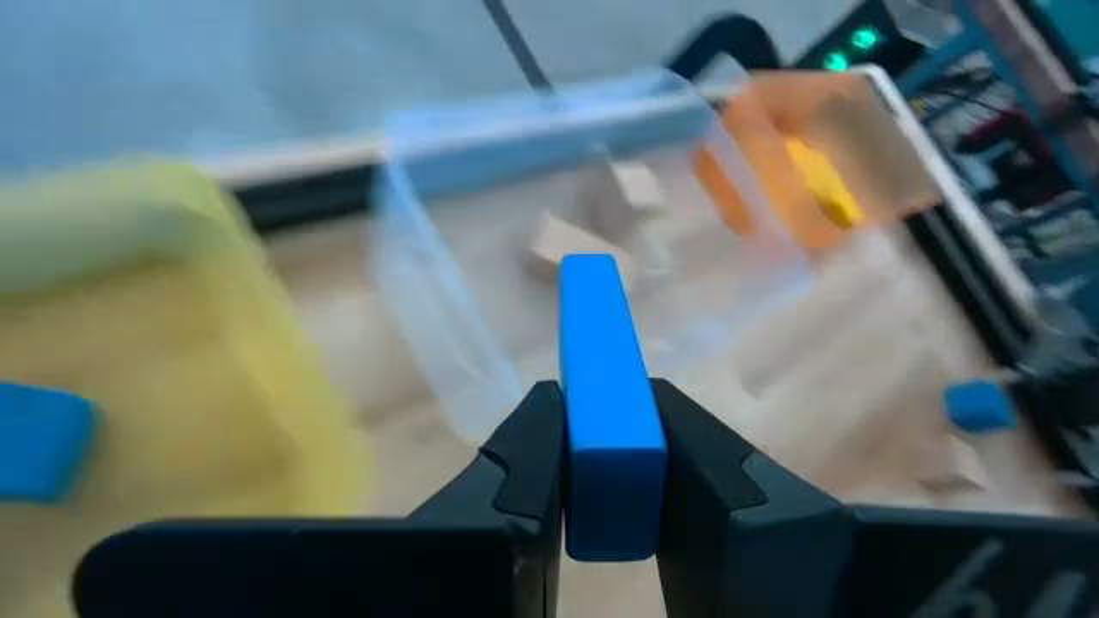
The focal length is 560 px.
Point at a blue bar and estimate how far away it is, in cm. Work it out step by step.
Position in the image: (605, 395)
Opposite edges: (566, 409), (657, 405)
Size in pixels = √((657 − 566)² + (409 − 405)²) = 91 px
Real size ≈ 1.5 cm
Depth = focal length × real size / size in pixels = 560 × 1.5 / 91 = 9.2 cm
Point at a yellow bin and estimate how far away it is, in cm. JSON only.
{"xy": [163, 327], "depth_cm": 21.0}
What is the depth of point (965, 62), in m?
1.268
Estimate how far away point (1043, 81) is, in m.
1.168
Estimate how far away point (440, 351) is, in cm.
23.2
